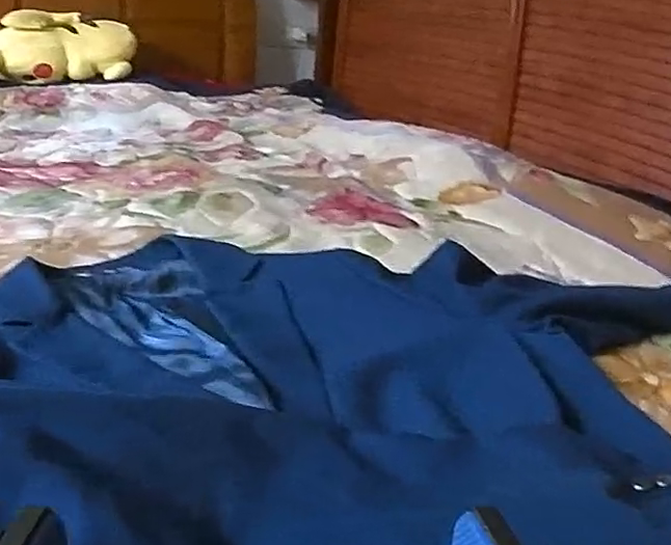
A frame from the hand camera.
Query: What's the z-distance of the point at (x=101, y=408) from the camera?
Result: Around 27.1 cm
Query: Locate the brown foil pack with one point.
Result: No brown foil pack in view
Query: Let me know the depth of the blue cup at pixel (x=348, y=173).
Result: Not in the image
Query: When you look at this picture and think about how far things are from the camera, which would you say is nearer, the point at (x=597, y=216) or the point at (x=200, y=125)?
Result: The point at (x=597, y=216)
